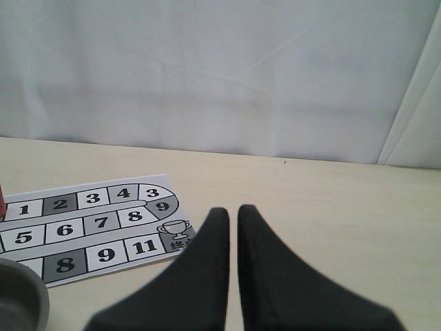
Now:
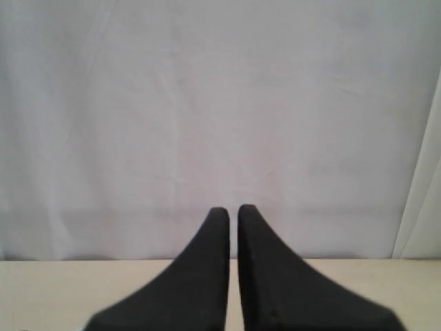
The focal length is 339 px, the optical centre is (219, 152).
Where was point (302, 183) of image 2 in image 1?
[297, 75]
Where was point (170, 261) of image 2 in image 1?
[152, 150]
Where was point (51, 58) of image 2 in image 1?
out of view
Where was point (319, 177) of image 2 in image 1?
[316, 70]
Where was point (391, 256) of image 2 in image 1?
[376, 162]
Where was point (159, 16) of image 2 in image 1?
out of view
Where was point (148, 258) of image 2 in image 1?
[129, 146]
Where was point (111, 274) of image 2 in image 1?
[89, 154]
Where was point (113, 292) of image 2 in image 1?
[90, 167]
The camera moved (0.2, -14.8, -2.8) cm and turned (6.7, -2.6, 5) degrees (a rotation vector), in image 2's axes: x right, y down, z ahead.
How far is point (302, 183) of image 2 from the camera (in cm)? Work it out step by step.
In image 1: (297, 75)
Lens distortion: small
With the camera's turn undone = (297, 75) rotated by (-6.7, 2.6, -5) degrees = (306, 108)
Disparity in y = 108 − 183 = -75 px
Pixels from centre = 108 − 152 = -44 px
Depth = (focal length × move down − pixels from centre × move ahead) / disparity = (339 × (-14.8) − (-44) × (-2.8)) / (-75) = (-5017.2 − 123.2) / (-75) = -5140.4 / (-75) = 68.5 cm
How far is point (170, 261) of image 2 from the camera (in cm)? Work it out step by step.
In image 1: (152, 150)
Lens distortion: small
With the camera's turn undone = (152, 150) rotated by (-6.7, 2.6, -5) degrees = (169, 195)
Disparity in y = 195 − 261 = -66 px
Pixels from centre = 195 − 152 = 43 px
Depth = (focal length × move down − pixels from centre × move ahead) / disparity = (339 × (-14.8) − 43 × (-2.8)) / (-66) = (-5017.2 − (-120.4)) / (-66) = -4896.8 / (-66) = 74.2 cm
